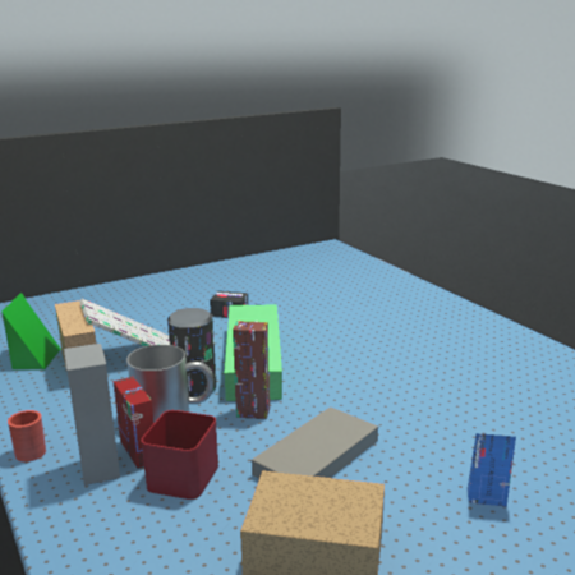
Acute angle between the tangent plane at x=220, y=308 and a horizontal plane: 90°
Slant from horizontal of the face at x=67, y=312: 0°
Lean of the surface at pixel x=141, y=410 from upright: 1°
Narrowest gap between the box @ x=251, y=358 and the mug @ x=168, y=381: 31mm
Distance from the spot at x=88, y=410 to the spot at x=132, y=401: 57mm
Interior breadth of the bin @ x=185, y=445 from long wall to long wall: 67mm
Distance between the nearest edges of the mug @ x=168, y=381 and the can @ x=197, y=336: 15mm
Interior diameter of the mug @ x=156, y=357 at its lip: 76mm
